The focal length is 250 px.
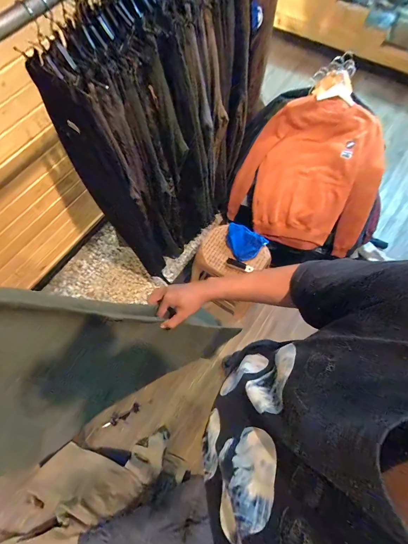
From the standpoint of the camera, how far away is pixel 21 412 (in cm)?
34.8

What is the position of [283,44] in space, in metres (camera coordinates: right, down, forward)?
(0.551, -1.570, 1.736)

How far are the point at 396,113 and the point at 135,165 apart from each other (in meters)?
2.173

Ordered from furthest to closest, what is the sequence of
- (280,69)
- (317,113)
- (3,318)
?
(280,69), (317,113), (3,318)

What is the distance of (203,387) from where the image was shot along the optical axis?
4.594 ft

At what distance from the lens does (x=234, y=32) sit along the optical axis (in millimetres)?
834

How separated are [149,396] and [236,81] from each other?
5.013ft

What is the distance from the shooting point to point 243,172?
138.2 centimetres

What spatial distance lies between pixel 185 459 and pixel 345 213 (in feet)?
4.784

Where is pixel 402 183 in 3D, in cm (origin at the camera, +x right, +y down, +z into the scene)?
(141.3, -63.1, 178.3)

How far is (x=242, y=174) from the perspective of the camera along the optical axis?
1384mm

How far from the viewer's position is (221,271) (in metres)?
1.141

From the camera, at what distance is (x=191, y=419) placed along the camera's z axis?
135.6 centimetres

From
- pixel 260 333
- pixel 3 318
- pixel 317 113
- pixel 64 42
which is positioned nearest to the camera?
pixel 3 318

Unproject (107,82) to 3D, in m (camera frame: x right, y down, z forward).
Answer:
(-0.225, -0.442, 0.585)

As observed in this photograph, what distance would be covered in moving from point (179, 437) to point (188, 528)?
0.359 metres

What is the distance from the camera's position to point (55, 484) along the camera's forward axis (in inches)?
45.81

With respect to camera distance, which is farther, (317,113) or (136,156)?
(317,113)

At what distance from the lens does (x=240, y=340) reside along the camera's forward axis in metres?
1.520

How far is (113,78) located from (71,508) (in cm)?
167.2

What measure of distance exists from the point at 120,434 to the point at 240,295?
3.957ft

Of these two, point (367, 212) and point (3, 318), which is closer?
point (3, 318)

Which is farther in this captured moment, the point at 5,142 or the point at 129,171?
the point at 5,142
